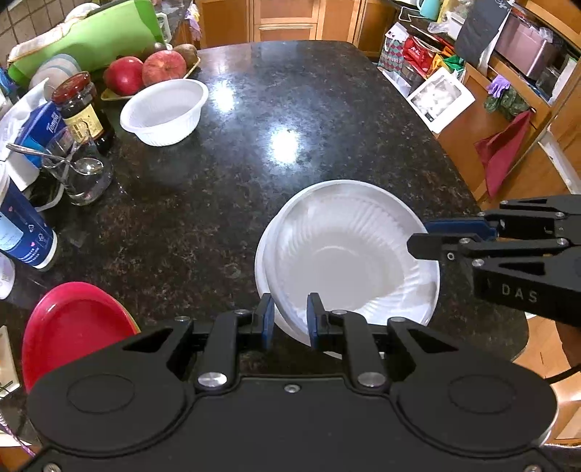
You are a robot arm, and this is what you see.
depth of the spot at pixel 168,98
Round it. 0.34 m
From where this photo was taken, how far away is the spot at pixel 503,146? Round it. 1.06 m
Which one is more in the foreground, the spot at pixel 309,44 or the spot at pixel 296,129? The spot at pixel 296,129
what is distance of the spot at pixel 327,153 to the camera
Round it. 0.35 m
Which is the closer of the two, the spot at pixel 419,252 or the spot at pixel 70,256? The spot at pixel 419,252
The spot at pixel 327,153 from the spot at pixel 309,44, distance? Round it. 0.39 m
